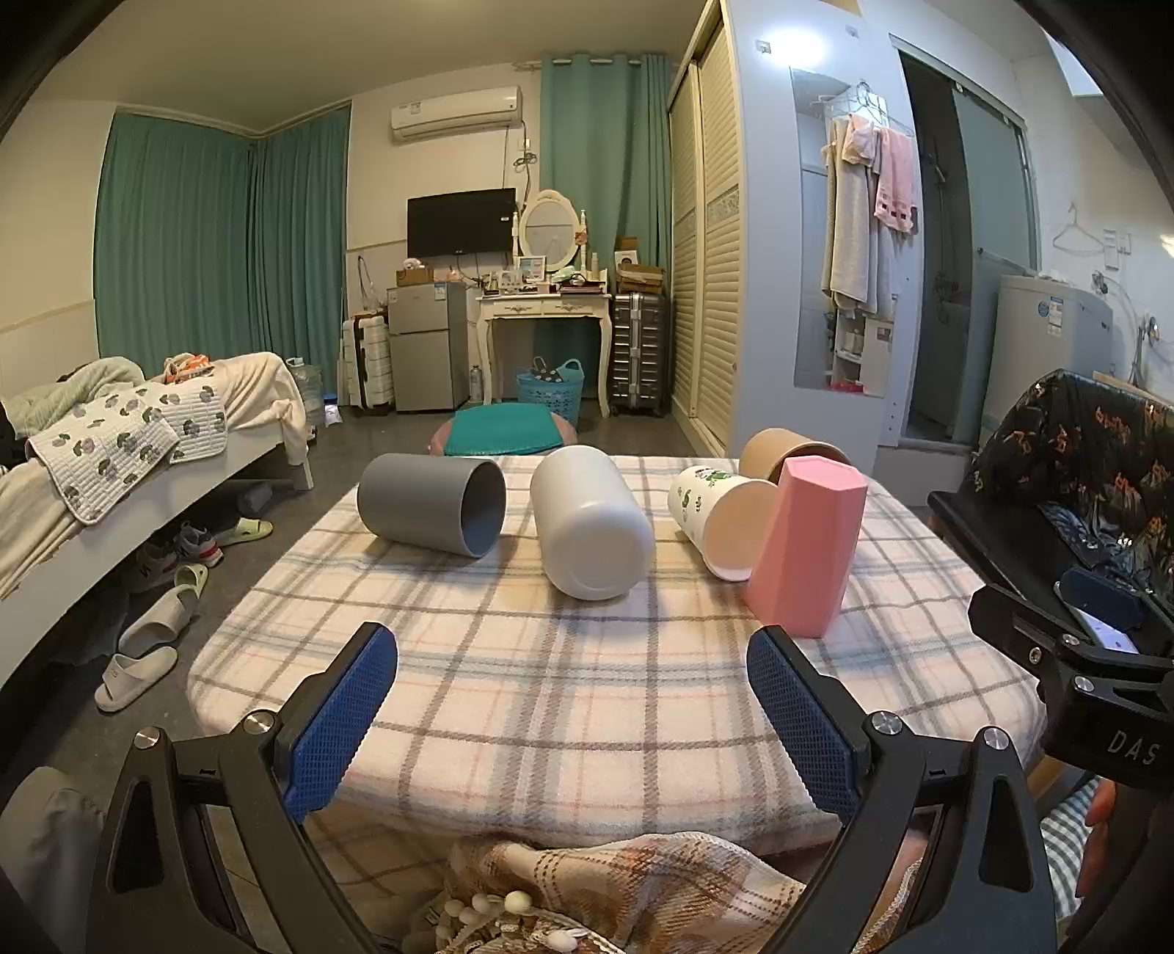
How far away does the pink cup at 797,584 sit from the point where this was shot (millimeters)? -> 229 mm
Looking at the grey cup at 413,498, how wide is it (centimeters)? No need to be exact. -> 6 cm
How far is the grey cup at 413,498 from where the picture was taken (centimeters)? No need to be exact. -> 30 cm
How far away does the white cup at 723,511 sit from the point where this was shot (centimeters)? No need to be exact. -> 27 cm
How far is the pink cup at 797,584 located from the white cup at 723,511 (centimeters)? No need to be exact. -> 7 cm
